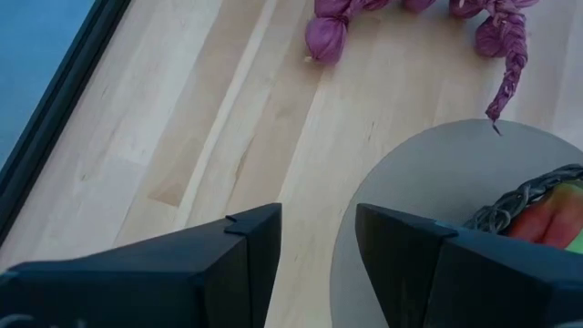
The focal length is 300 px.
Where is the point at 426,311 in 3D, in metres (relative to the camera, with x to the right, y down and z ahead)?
(0.030, 0.032, 0.066)

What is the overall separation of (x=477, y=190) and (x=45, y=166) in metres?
0.463

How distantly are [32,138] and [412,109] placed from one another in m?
0.408

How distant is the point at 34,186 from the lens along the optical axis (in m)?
0.296

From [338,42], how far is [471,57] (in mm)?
179

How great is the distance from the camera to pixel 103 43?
1.071ft

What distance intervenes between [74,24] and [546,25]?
0.572 metres

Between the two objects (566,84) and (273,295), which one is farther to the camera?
(566,84)

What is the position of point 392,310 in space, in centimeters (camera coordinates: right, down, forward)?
(2.7, 4.0, 8.2)

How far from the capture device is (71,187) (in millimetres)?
299

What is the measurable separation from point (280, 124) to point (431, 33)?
22.3 cm

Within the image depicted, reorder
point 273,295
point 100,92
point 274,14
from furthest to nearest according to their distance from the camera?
point 274,14, point 100,92, point 273,295

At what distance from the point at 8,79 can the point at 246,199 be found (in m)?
0.290

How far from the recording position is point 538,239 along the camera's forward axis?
0.230 meters

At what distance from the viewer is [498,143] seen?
0.338 meters

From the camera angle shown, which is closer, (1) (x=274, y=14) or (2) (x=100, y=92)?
(2) (x=100, y=92)

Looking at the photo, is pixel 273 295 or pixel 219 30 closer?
pixel 273 295

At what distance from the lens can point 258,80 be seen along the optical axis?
336 millimetres

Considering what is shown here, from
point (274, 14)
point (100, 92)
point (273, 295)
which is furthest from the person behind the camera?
point (274, 14)

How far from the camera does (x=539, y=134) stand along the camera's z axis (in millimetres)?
343

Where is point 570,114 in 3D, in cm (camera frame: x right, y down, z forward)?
(33.4, -6.4, 35.2)

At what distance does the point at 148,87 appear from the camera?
0.326 metres

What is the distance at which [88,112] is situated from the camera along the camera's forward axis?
31.5 centimetres
